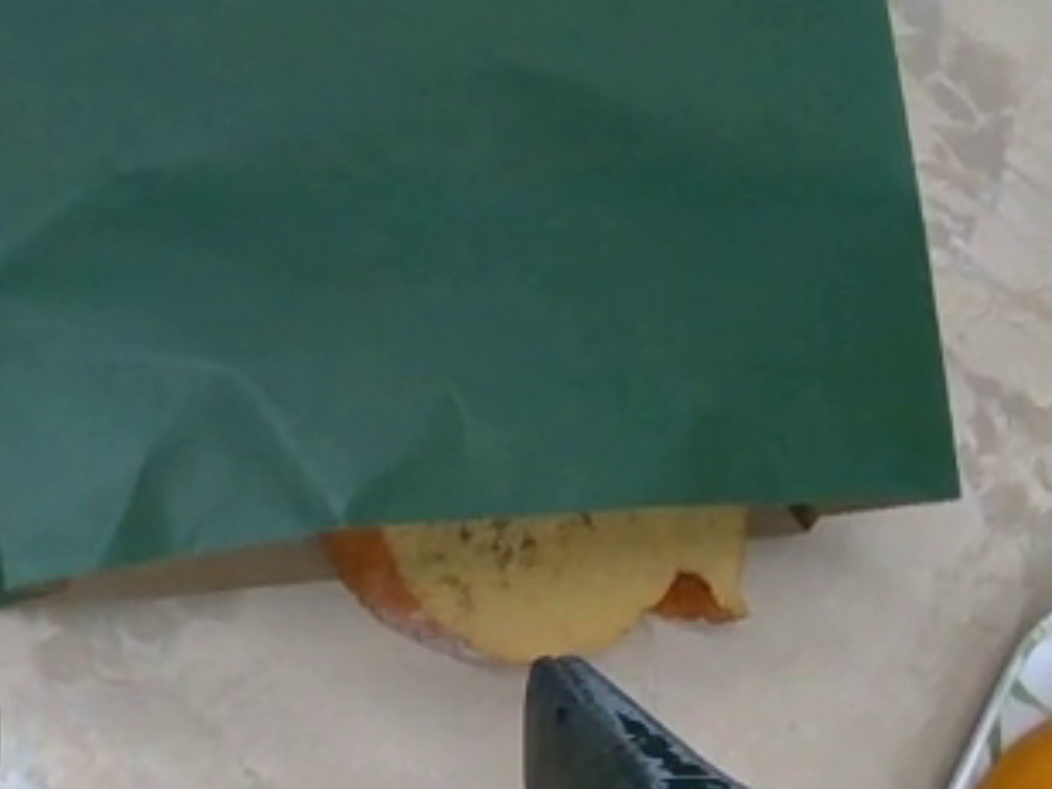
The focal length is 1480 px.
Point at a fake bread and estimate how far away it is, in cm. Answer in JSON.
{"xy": [534, 585], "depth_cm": 38.7}
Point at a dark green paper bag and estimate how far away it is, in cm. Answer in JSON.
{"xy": [421, 141], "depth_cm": 33.5}
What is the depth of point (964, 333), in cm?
46.7
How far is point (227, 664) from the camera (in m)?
0.388
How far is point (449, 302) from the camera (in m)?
0.322
